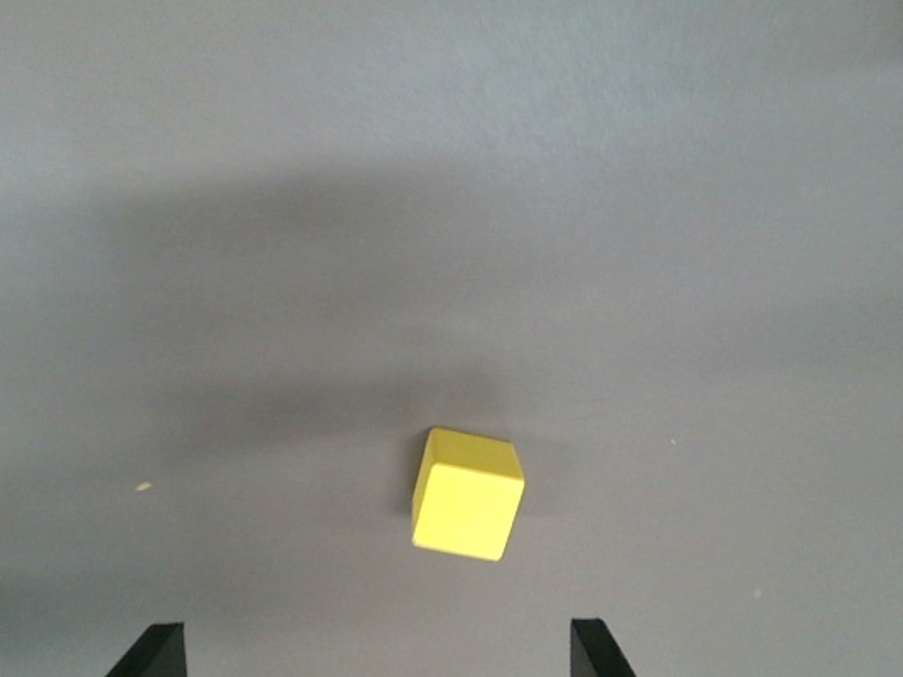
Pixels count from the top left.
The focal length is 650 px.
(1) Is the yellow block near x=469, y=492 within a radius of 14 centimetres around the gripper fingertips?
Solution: No.
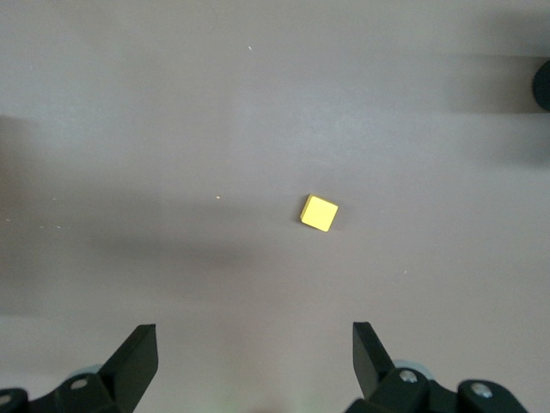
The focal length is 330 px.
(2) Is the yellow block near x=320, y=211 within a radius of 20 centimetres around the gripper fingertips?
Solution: No.
